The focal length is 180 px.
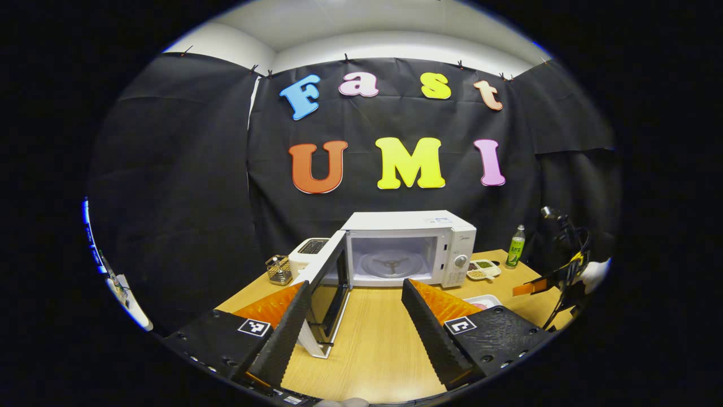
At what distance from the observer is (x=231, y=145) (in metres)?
0.721

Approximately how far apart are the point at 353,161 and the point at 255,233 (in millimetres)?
707

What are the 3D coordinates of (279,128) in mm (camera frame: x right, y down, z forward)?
(-462, -514, 865)

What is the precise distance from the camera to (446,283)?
1.672 ft

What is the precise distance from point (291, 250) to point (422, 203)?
0.782m

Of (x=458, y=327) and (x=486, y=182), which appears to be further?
(x=486, y=182)

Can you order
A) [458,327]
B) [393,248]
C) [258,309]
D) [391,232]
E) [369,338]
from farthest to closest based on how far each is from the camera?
[393,248] > [391,232] > [369,338] > [258,309] > [458,327]

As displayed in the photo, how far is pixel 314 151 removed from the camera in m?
0.900

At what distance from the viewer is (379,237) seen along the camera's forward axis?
52.0 cm

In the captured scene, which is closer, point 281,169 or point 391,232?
point 391,232

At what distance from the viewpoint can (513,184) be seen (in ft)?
2.569

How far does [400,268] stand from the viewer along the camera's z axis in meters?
0.650

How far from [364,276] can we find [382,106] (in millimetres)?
963

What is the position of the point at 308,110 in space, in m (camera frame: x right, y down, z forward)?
(-0.300, -0.633, 0.870)

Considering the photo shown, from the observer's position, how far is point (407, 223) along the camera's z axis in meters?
0.566

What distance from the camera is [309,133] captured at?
2.920 feet

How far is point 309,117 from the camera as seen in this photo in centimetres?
88.0

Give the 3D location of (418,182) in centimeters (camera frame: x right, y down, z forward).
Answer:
(30.4, -14.4, 89.2)

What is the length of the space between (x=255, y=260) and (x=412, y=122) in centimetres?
124.9

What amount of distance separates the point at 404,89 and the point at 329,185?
0.794 m

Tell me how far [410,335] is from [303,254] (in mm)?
423

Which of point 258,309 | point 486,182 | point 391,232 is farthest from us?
point 486,182

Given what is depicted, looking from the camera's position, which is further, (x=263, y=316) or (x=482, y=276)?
(x=482, y=276)
